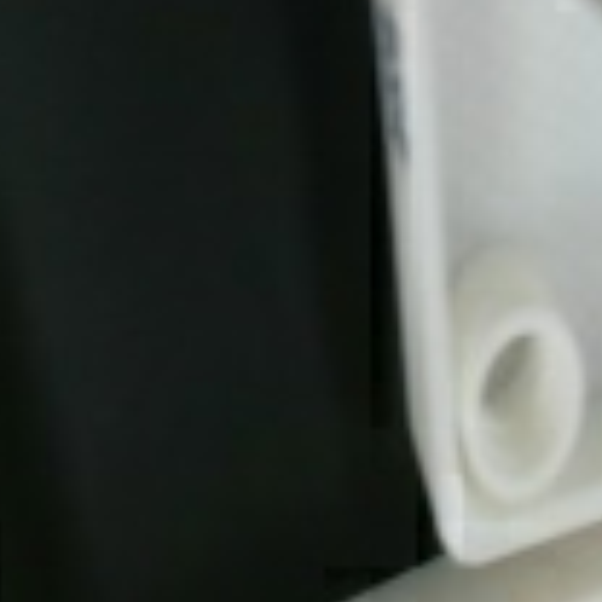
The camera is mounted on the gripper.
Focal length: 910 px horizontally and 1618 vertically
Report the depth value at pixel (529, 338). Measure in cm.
25.1cm
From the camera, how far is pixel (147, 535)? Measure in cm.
27.2cm
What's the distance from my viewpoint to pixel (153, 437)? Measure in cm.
26.4cm
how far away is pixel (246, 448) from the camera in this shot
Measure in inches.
10.6in
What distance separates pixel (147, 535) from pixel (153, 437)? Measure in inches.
0.7in
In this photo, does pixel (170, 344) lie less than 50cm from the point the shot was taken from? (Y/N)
Y
